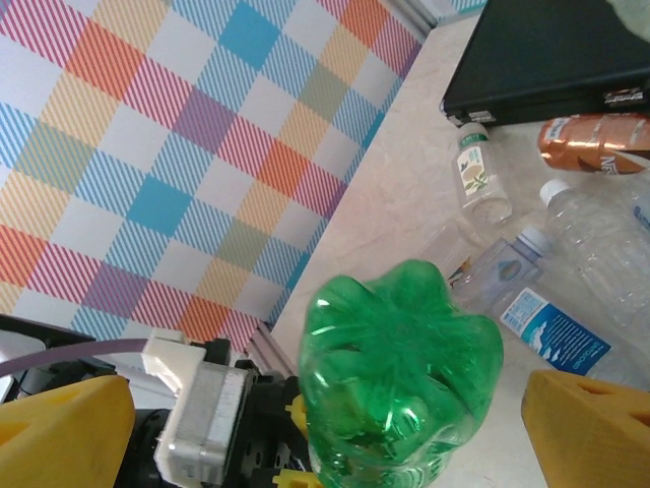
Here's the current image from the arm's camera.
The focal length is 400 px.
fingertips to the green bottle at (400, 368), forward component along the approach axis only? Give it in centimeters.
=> 2.9 centimeters in the pointing direction.
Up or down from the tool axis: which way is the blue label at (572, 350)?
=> In the end effector's frame, pointing straight at the blue label at (572, 350) requires the gripper to move down.
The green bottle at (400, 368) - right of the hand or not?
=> yes
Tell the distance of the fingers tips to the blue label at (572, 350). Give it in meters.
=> The fingertips are 0.304 meters from the blue label at (572, 350).
